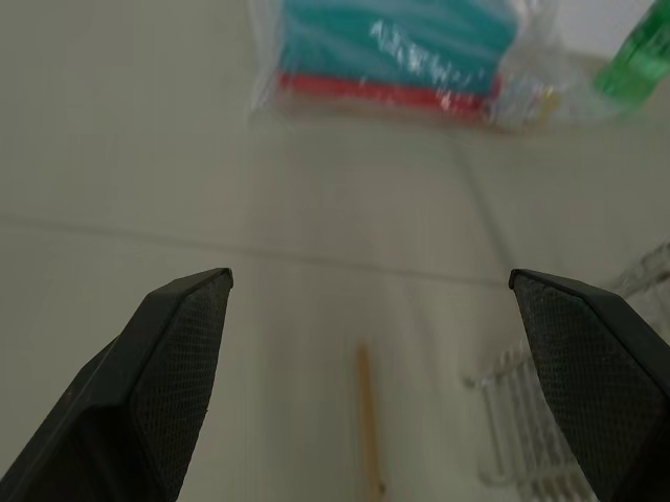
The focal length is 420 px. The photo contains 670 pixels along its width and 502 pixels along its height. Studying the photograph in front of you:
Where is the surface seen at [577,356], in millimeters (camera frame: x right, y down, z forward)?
(44, 19, 75)

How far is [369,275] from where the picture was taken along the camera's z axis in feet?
0.947

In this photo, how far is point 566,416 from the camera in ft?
0.256

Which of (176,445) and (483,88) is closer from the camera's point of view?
(176,445)

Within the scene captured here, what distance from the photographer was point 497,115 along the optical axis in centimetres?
39.8

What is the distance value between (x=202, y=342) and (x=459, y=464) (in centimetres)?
19.8

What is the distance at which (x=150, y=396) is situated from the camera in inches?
2.37

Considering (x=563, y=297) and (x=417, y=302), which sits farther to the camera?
(x=417, y=302)

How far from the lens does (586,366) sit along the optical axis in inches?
2.83

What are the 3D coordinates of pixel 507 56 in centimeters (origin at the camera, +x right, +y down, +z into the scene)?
(18.1, -20.6, 42.9)

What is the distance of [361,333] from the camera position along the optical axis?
0.261 metres

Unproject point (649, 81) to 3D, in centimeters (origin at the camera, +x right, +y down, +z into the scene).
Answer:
(35.0, -19.1, 45.3)

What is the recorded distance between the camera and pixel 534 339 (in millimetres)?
94

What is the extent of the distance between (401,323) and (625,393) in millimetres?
211

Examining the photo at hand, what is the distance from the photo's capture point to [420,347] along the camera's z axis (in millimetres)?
265

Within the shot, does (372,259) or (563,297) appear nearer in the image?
(563,297)

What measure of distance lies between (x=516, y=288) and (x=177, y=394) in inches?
3.19

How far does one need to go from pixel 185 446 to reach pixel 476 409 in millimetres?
217

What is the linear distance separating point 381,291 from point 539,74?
31.9 cm

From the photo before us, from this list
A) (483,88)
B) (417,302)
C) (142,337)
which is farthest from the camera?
(483,88)

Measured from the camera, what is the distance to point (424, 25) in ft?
1.259

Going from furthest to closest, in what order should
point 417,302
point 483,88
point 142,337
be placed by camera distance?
point 483,88 → point 417,302 → point 142,337

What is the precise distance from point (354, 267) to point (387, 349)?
2.47 inches
